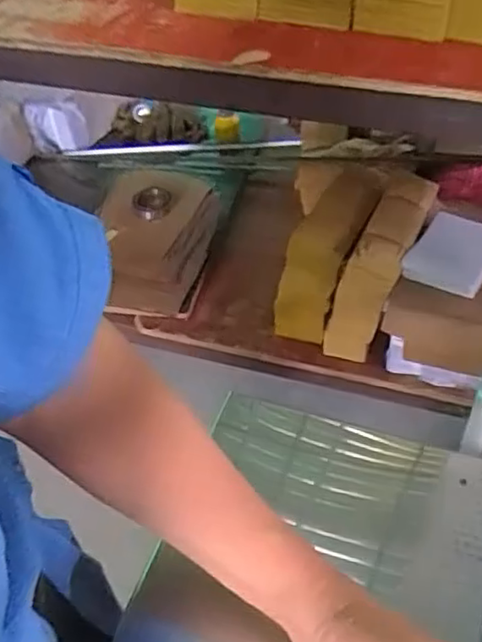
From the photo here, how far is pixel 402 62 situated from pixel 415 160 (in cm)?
39.3

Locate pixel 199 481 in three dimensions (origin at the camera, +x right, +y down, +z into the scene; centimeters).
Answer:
(-2.3, 9.3, 36.9)

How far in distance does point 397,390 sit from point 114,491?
2.471 ft

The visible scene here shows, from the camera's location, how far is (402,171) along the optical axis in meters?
1.104

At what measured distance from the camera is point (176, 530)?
0.377 metres

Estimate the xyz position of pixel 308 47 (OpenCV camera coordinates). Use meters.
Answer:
(0.080, -0.320, 0.760)

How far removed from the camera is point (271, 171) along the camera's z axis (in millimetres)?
1437

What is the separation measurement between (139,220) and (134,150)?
0.406m

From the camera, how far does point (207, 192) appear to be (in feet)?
4.055

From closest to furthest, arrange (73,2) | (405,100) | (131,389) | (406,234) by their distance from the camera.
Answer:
(131,389) < (405,100) < (73,2) < (406,234)

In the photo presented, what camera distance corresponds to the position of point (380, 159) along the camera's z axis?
1.130m

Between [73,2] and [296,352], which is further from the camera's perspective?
[296,352]

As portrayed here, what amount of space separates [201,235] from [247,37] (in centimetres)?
46.8

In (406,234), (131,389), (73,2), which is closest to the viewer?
(131,389)

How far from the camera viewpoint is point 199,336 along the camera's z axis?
1.132m

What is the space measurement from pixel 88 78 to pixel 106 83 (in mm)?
23

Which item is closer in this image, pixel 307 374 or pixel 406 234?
pixel 406 234

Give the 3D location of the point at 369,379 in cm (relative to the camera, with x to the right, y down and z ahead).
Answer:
(21.9, 10.0, 107.6)

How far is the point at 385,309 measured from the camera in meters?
0.985

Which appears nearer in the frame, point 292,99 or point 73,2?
point 292,99

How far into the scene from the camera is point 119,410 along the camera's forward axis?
36.2 centimetres

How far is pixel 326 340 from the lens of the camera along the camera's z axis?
1.103m

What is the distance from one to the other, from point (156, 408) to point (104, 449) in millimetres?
41
